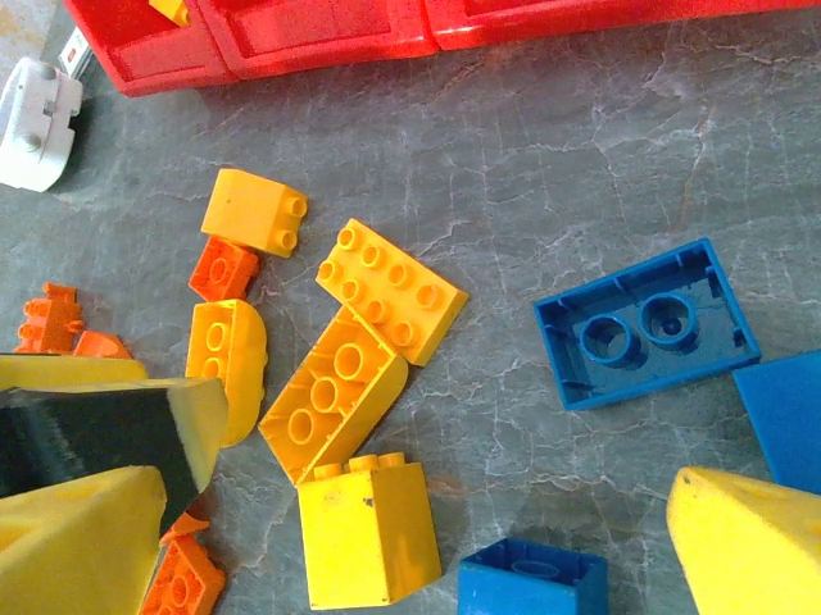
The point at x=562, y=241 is 0 cm above the table.
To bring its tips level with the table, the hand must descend 8 cm.
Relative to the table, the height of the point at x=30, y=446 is 10 cm.
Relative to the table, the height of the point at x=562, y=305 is 2 cm.
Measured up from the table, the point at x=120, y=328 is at 0 cm.
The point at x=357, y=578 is 3 cm above the table.
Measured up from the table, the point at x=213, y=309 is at 2 cm.
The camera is 16 cm above the table.
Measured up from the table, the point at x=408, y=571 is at 2 cm.
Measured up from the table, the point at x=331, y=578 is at 3 cm.
